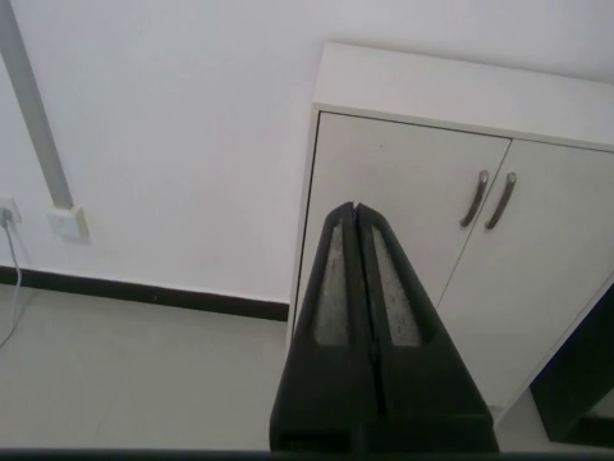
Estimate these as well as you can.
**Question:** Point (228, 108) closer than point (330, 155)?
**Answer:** No

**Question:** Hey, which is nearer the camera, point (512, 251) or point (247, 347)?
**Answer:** Point (512, 251)

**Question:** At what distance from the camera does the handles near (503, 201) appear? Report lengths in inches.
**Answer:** 20.8 in

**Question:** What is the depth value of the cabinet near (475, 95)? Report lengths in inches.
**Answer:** 21.6 in

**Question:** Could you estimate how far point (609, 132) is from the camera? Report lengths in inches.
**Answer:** 19.7 in

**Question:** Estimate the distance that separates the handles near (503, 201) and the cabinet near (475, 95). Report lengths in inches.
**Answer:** 5.8 in

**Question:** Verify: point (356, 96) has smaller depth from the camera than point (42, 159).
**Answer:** Yes

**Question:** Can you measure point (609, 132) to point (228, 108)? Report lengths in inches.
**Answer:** 23.2 in

